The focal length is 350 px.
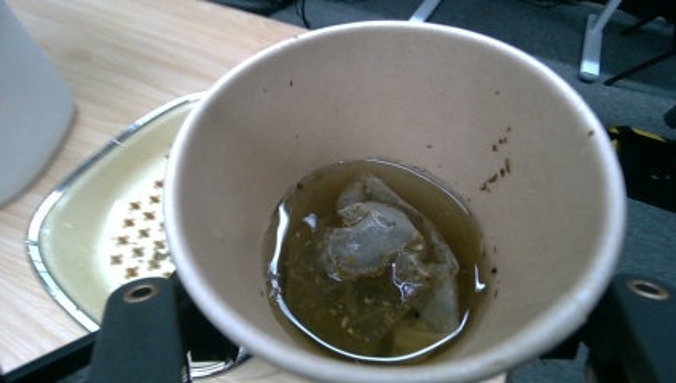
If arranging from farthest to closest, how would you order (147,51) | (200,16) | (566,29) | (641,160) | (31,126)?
(566,29)
(641,160)
(200,16)
(147,51)
(31,126)

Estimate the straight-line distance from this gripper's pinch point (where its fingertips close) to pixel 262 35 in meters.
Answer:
0.44

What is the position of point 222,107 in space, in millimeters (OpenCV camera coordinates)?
(-29, -21, 86)

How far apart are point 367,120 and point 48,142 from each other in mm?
367

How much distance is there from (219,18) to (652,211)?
143.1 cm

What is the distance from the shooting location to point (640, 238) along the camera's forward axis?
3.619ft

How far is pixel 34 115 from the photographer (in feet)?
1.05

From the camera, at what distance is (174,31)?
18.87 inches

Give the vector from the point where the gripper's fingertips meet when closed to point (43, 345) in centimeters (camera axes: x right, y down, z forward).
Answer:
(-22.4, 10.7, 14.1)

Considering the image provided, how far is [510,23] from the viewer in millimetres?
1706

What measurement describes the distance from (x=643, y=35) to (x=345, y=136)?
222.3cm

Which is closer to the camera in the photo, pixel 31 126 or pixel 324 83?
pixel 324 83

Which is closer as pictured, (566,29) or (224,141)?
(224,141)

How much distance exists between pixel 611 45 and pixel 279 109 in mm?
2090

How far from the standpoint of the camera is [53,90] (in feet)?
1.14

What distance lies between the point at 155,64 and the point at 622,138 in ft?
4.92

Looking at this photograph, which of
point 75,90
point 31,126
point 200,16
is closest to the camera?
point 31,126

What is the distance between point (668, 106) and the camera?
4.510ft

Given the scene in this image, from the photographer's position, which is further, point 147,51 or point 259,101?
point 147,51

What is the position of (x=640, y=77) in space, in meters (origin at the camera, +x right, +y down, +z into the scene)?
(1.293, -0.486, 1.471)

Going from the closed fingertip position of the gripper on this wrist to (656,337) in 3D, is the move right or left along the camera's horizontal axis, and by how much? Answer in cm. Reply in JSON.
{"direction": "right", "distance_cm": 4.1}

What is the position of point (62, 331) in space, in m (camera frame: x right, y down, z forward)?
(-0.206, 0.105, 0.258)

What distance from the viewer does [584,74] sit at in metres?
1.45

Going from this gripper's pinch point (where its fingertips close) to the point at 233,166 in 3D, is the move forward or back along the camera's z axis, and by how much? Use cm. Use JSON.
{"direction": "back", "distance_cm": 1.8}

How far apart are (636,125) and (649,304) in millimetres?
1686

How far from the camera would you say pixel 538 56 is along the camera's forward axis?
5.102 ft

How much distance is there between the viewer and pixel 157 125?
21.0 cm
